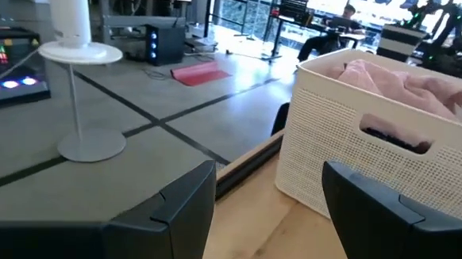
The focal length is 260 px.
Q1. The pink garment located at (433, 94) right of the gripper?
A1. Yes.

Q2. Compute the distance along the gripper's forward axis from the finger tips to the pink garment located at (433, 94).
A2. 30.8 centimetres ahead.

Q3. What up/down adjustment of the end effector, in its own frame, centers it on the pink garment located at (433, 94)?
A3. Go 3.4 centimetres down.

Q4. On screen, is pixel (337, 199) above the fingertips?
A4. No.

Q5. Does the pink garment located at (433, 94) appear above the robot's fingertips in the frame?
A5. Yes.

